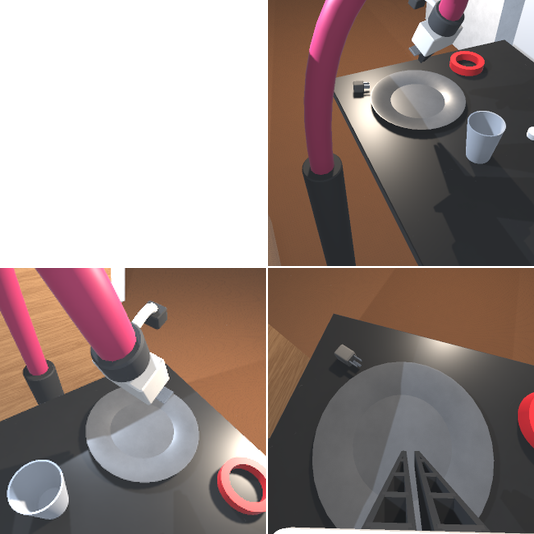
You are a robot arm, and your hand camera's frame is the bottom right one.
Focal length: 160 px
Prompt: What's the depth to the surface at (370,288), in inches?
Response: 40.6 inches

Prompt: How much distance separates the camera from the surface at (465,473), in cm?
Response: 25.6 centimetres

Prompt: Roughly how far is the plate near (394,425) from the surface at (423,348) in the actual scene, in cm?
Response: 15.3 centimetres

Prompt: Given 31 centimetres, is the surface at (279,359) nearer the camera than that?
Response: no

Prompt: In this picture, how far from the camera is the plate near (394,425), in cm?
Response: 26.9 centimetres

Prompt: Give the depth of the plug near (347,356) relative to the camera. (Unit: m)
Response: 0.260 metres

